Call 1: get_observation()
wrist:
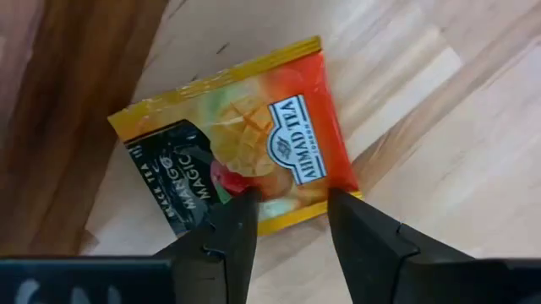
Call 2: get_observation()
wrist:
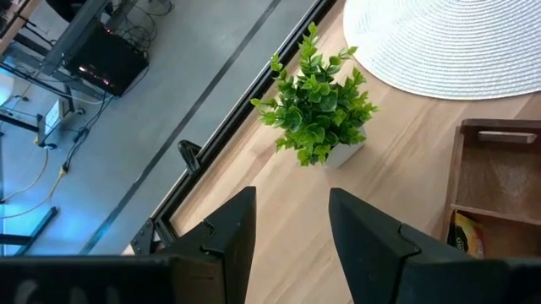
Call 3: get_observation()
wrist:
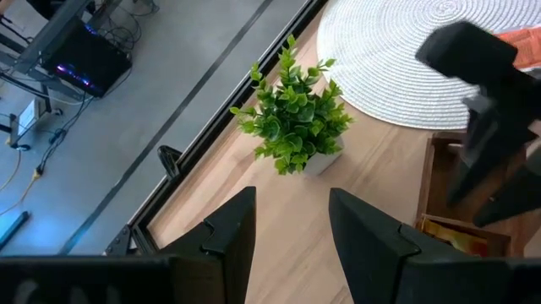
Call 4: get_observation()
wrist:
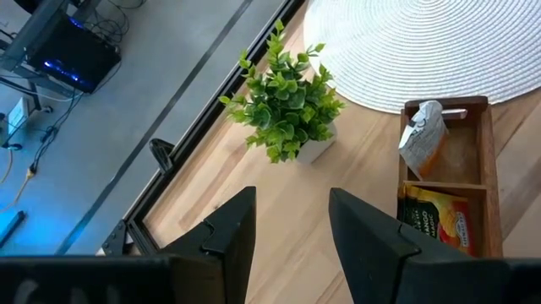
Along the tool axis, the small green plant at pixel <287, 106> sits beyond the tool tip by 16.6 centimeters.
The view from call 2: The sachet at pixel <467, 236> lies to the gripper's right.
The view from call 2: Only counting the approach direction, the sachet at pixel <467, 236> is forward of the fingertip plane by 8.7 centimeters.
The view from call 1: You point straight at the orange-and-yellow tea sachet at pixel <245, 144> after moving 1.9 centimeters left and 2.7 centimeters up.
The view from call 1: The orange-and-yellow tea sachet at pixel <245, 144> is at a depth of 9.2 centimeters.
